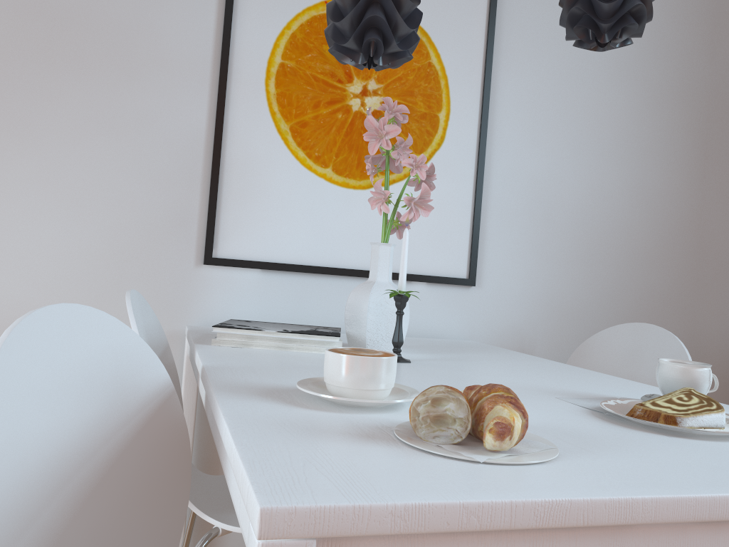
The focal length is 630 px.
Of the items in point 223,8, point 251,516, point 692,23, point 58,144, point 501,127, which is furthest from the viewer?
point 692,23

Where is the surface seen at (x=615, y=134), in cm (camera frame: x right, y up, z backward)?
(88, 43, -205)

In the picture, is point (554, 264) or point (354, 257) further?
point (554, 264)

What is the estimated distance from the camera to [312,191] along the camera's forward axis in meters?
1.76

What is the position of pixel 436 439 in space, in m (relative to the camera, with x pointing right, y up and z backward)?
(0.09, -0.17, -0.62)

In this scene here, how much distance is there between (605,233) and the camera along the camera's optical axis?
2.04 metres

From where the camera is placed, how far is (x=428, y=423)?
0.62 m

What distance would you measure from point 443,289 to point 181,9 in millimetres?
1064

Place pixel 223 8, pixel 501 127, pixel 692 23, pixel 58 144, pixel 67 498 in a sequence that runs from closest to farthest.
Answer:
pixel 67 498, pixel 58 144, pixel 223 8, pixel 501 127, pixel 692 23

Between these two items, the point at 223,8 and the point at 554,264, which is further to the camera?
the point at 554,264

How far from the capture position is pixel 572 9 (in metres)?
1.21

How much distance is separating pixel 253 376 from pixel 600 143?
61.3 inches

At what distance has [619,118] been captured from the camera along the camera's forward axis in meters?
2.05

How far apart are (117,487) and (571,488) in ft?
1.83

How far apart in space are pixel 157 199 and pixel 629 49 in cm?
157

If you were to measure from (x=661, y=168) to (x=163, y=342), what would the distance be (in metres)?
1.68

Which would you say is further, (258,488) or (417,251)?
(417,251)

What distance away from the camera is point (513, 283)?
1949mm

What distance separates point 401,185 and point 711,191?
1142 mm

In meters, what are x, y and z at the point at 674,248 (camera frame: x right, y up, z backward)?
(1.11, 0.06, -2.12)

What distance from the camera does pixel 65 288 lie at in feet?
5.21

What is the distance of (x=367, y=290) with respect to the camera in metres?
1.37

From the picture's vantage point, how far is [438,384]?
1.01 metres
